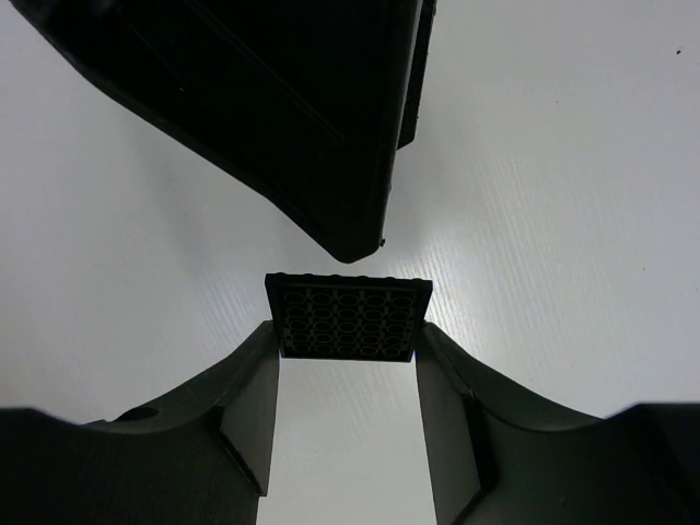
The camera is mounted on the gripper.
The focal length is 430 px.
Depth comparison between the flat black plate at 348,316 and point 144,378: which is farther? -> Point 144,378
Depth reading at point 229,200? No need to be exact. Say it as you would aloud. -> Twenty-eight centimetres
Tell me the distance from the camera to point 188,212. No need to be exact. Say it as you would aloud. -> Twenty-nine centimetres
Need the farther of point 674,166 and point 61,329 from the camera. -> Point 61,329
